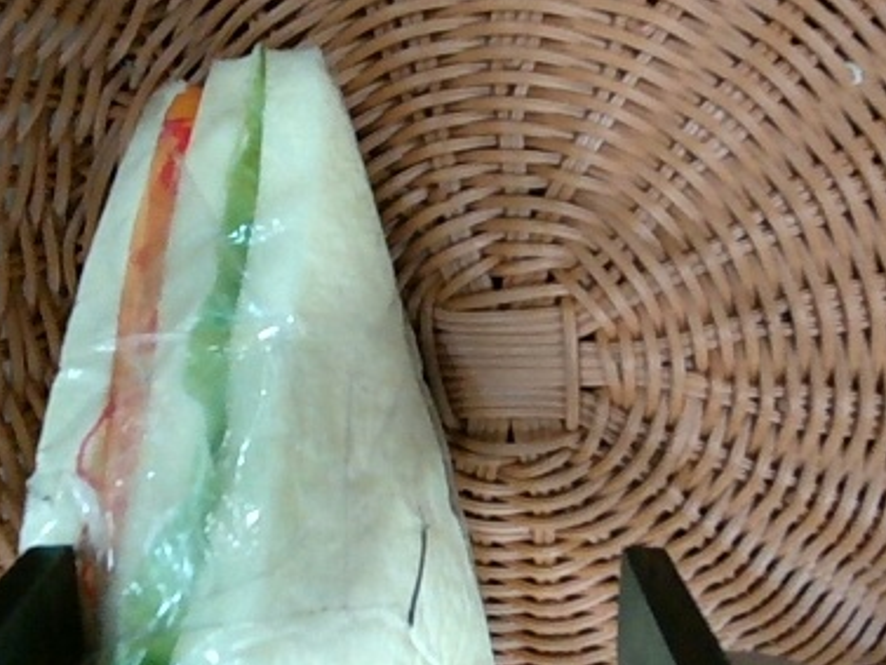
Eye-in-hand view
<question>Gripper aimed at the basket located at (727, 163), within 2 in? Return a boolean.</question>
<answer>False</answer>
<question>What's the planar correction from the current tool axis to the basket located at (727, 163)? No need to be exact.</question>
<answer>You'd move 7 cm to the right and 7 cm up.</answer>
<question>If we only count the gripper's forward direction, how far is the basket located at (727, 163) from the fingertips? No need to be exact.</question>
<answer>That'd be 4 cm.</answer>
